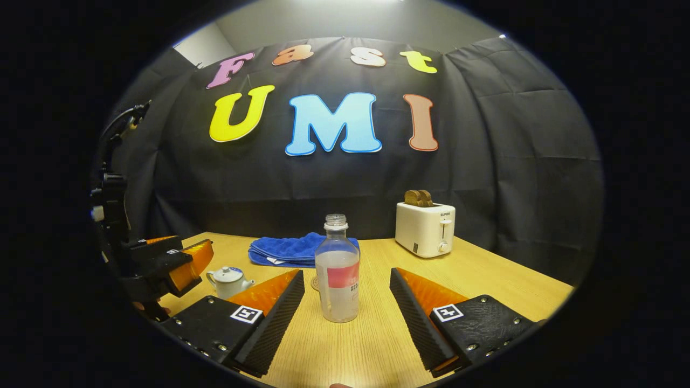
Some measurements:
Question: How far are the point at (242, 277) and the point at (412, 257) from each other?
a) 20.2 cm
b) 45.2 cm
c) 30.2 cm
Answer: b) 45.2 cm

Question: Depth reading at the point at (412, 257)?
a) 27.5 cm
b) 46.7 cm
c) 16.2 cm
Answer: b) 46.7 cm

Question: how far the point at (322, 93) from the point at (441, 190)
a) 69.2 cm
b) 27.3 cm
c) 43.4 cm
Answer: a) 69.2 cm

Question: How far is the point at (441, 190) from where the picture was taken?
a) 16.3 cm
b) 8.2 cm
c) 32.3 cm
d) 64.2 cm
Answer: d) 64.2 cm

Question: Tell me which of the point at (376, 94) and the point at (242, 277) is more distant from the lens.
a) the point at (242, 277)
b) the point at (376, 94)
Answer: b) the point at (376, 94)

Question: Given 98 cm, is the point at (407, 97) nearer the camera than that?
a) No
b) Yes
Answer: b) Yes

Question: The point at (386, 182): more than 34 cm from the lens or not?
a) Yes
b) No
Answer: a) Yes

